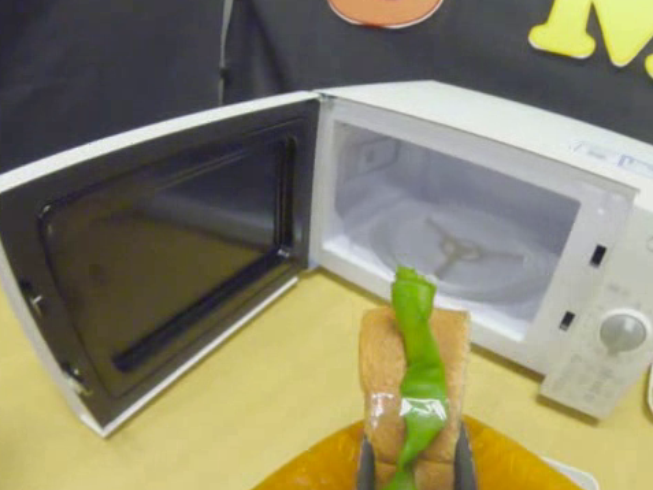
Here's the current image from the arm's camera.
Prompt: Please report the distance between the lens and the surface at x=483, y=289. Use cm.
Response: roughly 48.5 centimeters

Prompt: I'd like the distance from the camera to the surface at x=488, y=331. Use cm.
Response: roughly 43.6 centimeters

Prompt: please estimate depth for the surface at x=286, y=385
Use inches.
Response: roughly 16.3 inches

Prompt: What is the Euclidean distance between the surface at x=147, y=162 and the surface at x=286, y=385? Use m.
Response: roughly 0.266 meters

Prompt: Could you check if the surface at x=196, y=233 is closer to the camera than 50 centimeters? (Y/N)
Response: Y

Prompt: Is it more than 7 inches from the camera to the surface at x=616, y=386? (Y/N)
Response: Y

